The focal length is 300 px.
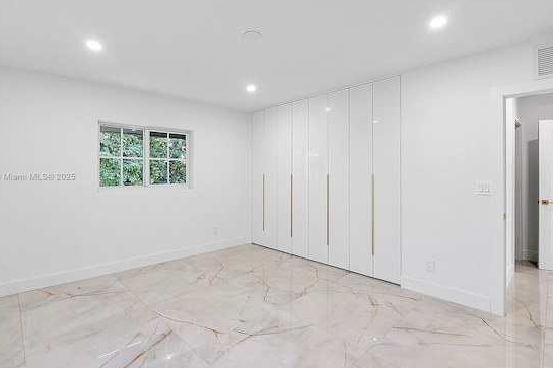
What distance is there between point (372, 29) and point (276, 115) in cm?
270

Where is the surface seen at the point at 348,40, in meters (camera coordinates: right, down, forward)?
(0.63, -1.26, 2.58)

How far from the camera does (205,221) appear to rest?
489 centimetres

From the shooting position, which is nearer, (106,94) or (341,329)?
(341,329)

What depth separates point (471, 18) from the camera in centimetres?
223

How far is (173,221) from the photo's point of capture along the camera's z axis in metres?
4.49

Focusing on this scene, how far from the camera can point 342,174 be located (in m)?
4.06

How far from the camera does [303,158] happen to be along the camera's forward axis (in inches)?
180

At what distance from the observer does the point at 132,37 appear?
247 centimetres

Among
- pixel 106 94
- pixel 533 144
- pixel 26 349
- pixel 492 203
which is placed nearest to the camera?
pixel 26 349

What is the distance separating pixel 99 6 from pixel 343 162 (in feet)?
10.2

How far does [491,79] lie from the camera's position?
110 inches

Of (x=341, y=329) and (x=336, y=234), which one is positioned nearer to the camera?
(x=341, y=329)

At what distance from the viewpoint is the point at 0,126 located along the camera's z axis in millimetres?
3073

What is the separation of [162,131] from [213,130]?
0.83 meters

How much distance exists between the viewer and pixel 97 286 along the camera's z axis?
3.41m

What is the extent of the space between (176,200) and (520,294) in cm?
442

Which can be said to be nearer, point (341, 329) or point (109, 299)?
point (341, 329)

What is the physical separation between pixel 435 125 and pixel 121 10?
3.05 metres

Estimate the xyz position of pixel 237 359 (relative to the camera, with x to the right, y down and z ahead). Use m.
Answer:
(-0.27, 1.23, 2.10)

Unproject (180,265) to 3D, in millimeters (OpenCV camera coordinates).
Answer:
(-1378, 1153, 4222)

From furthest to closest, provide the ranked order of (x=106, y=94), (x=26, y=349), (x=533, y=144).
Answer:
1. (x=533, y=144)
2. (x=106, y=94)
3. (x=26, y=349)

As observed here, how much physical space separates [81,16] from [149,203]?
2616 mm
